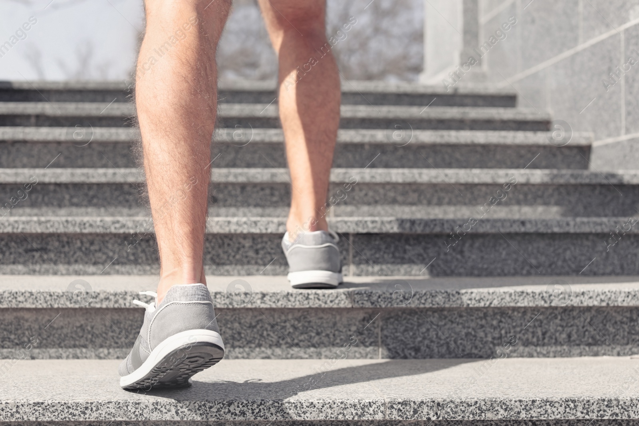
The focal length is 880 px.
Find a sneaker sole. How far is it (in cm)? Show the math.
Location: (176, 360)
Opposite edges: (123, 388), (221, 338)
Apparent size = √((221 − 123)² + (388 − 338)²) = 110 px
True size ≈ 16.8 cm
Distance = focal length × true size / apparent size = 880 × 16.8 / 110 = 134.4 cm
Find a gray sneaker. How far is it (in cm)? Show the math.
Location: (173, 340)
Opposite edges: (137, 387), (209, 293)
Apparent size = √((209 − 137)² + (387 − 293)²) = 118 px
True size ≈ 18.2 cm
Distance = focal length × true size / apparent size = 880 × 18.2 / 118 = 135.7 cm
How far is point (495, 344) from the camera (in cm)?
175.7
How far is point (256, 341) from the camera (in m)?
1.75
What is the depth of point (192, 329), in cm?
132.4
